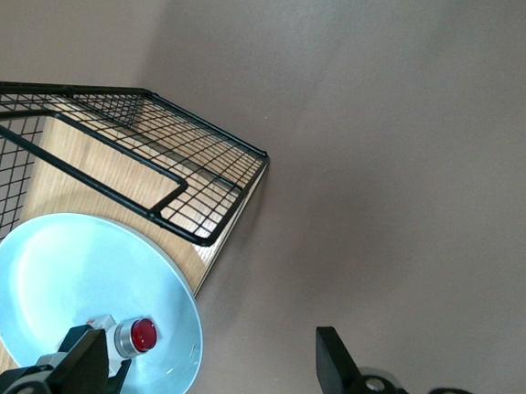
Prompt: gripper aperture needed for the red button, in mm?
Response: Roughly 19mm.

